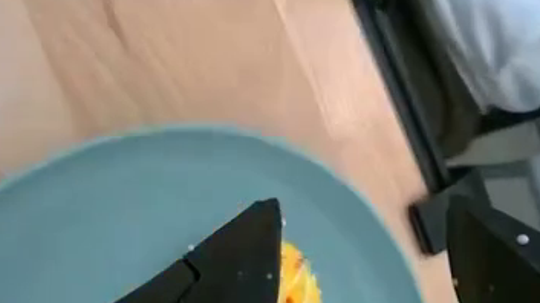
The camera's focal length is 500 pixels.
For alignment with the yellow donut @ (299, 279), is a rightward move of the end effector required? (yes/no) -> No.
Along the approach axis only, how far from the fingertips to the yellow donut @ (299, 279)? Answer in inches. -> 1.8
